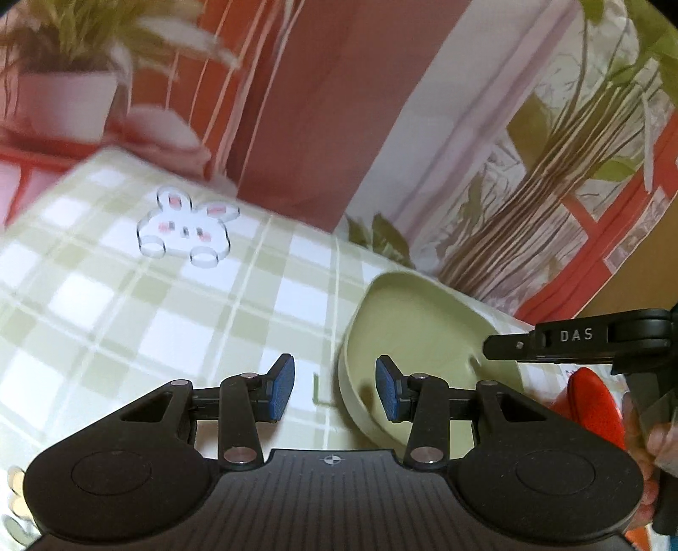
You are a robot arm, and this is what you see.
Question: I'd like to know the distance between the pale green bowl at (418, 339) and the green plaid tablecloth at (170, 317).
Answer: 15.9 centimeters.

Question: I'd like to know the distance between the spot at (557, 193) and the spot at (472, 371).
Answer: 21.9 centimeters.

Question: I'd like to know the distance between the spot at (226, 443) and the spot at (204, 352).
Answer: 10.3 centimeters.

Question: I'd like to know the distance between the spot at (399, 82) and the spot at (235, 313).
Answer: 21.2 centimeters.

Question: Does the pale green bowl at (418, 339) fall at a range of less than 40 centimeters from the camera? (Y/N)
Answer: Y.

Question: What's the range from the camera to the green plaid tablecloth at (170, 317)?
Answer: 15.9 centimeters.

